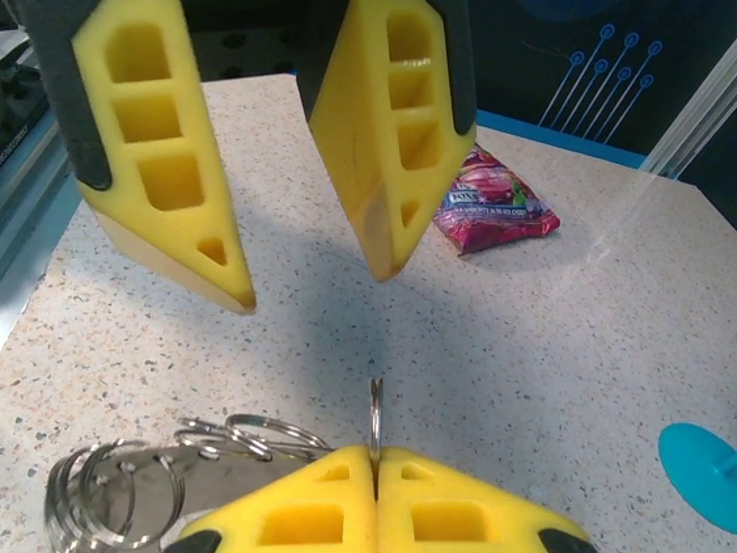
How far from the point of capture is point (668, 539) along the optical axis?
0.284m

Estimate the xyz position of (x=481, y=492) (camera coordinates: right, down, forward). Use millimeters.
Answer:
(16, 31, 73)

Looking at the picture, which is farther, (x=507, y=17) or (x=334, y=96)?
(x=507, y=17)

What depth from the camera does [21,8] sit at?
0.085 m

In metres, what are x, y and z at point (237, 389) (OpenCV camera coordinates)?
(-0.069, 0.060, 0.270)

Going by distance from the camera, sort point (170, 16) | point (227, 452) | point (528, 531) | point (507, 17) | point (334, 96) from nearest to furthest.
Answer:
point (528, 531) < point (170, 16) < point (334, 96) < point (227, 452) < point (507, 17)

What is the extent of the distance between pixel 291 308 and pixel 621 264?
1.110 ft

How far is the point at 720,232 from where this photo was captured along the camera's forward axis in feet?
2.048

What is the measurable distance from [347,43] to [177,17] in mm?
39

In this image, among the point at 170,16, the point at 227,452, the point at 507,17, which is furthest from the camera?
the point at 507,17

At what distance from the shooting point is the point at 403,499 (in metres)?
0.071

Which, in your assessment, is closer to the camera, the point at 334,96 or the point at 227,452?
the point at 334,96

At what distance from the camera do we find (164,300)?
0.974ft

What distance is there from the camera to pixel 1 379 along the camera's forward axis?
0.236 metres

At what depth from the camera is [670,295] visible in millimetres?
477

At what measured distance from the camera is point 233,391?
269 millimetres

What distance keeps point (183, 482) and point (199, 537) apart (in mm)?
183

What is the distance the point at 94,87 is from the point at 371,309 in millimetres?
265

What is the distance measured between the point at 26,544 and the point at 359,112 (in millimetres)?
206

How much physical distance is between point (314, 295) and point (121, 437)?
0.471 feet

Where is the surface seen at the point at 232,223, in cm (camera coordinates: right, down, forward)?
(-2.6, -1.0, 10.0)

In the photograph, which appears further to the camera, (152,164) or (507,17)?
(507,17)

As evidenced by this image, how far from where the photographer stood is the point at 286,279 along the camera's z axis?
33.9 centimetres
